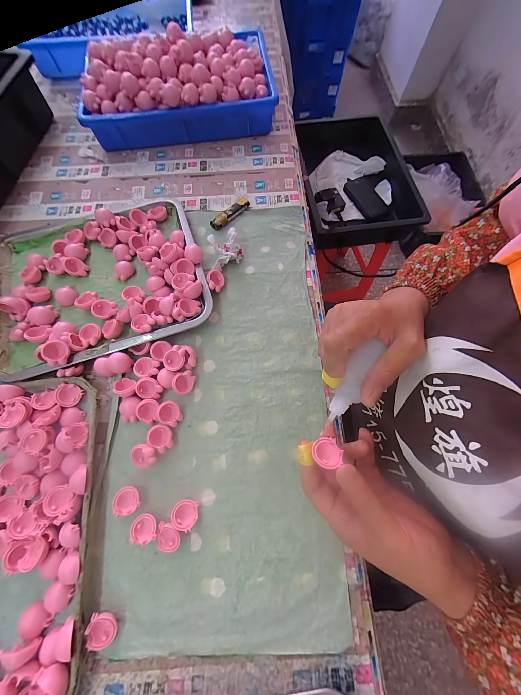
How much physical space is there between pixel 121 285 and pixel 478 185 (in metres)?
1.60

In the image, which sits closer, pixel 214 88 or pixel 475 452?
pixel 475 452

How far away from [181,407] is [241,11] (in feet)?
3.14

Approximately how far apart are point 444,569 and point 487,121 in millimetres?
1687

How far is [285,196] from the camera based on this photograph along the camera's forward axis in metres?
0.46

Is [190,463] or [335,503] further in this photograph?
[190,463]

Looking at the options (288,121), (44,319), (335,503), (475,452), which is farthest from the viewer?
(288,121)

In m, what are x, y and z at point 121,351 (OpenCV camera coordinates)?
(-0.192, 0.005, 0.343)

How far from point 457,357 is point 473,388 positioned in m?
0.03

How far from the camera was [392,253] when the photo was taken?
1282 mm

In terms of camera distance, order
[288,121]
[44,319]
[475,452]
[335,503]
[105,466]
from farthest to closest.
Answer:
[288,121], [44,319], [105,466], [335,503], [475,452]

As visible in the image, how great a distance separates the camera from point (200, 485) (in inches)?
12.22

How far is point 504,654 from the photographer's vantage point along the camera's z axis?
18.2cm

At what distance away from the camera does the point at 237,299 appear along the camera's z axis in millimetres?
392

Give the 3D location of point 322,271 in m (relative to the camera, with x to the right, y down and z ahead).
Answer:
(0.301, -0.370, 1.209)

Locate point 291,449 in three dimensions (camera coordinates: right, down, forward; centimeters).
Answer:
(4.1, 13.2, 32.3)

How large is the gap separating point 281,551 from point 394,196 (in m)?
0.93

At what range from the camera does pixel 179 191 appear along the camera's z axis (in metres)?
0.46

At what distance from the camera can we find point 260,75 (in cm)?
46.4

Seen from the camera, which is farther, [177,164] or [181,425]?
[177,164]

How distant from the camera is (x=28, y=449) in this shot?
0.965 feet

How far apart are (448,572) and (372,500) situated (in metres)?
0.07

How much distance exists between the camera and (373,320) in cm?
21.4
